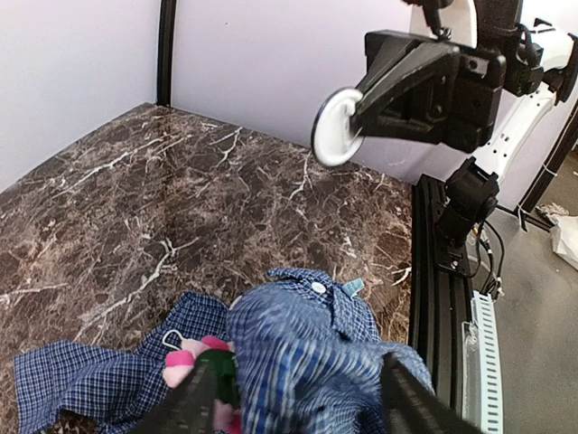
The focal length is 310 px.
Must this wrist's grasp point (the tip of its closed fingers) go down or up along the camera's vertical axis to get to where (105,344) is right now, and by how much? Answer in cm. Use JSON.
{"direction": "down", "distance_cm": 8.5}

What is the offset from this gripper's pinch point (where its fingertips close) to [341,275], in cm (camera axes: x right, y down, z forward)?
(7.9, 2.8, 32.9)

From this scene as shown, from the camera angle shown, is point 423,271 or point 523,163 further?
point 523,163

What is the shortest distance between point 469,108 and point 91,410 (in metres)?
0.371

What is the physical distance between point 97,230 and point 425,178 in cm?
67.5

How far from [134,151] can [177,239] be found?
260 mm

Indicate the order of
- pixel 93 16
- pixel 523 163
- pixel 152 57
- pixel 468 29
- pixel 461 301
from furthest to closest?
pixel 152 57 > pixel 523 163 > pixel 93 16 > pixel 461 301 > pixel 468 29

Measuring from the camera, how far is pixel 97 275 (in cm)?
34.0

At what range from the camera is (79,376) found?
0.222 m

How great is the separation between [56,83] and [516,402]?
926 millimetres

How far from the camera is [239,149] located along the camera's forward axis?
2.050ft

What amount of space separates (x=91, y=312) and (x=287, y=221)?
31.2cm

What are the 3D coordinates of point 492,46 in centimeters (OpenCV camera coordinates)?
(18.5, -15.0, 20.2)

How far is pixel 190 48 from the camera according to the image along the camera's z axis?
0.699 m

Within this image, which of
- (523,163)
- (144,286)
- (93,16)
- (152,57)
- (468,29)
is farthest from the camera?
(152,57)

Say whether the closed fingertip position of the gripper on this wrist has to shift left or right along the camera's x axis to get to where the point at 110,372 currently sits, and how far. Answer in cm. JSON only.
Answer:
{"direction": "left", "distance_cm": 16.2}

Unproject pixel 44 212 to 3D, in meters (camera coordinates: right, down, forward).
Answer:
(-0.381, -0.005, 0.393)

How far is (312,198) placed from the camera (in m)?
0.542

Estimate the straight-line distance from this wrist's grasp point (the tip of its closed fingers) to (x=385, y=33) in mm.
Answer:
208

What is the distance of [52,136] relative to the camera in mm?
492

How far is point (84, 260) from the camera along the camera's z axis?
350 mm

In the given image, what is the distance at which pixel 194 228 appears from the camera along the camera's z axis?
437mm

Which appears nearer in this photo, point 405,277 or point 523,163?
point 405,277

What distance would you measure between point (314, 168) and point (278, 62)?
266mm

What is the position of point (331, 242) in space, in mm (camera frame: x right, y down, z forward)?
(73, 40, 466)

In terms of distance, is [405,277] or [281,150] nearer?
[405,277]

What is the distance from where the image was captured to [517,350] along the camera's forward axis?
348 millimetres
